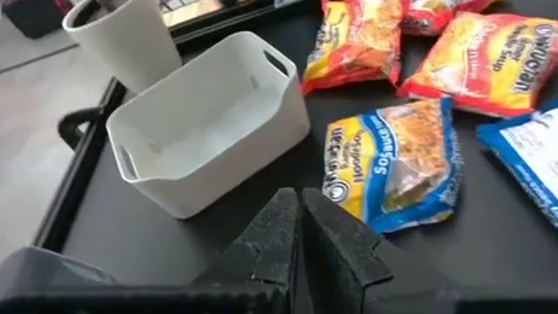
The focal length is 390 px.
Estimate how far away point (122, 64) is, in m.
0.55
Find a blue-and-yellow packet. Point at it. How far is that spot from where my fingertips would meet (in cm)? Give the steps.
Where the fingertips would meet: at (299, 204), depth ≈ 11.0 cm
Blue-and-yellow packet: at (393, 155), depth ≈ 31.8 cm
Forward = object depth − fingertip depth = 31.8 − 11.0 = 20.8 cm
Right of the fingertips ≈ 9.6 cm
Down from the fingertips ≈ -0.4 cm
Distance = √(forward² + right² + down²) = √(20.8² + 9.6² + (-0.4)²) = 22.9 cm
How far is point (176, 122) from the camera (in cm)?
47.7
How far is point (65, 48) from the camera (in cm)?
318.9
